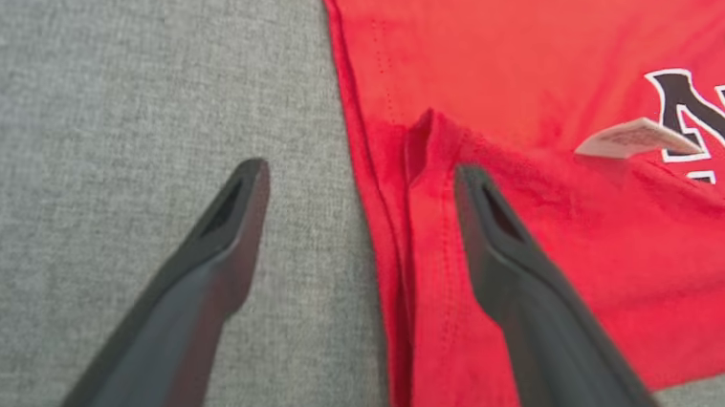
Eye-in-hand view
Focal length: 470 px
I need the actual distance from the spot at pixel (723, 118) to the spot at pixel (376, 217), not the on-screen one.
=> 185 mm
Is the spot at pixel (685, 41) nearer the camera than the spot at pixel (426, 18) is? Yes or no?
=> No
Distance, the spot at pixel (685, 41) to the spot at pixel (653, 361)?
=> 158 mm
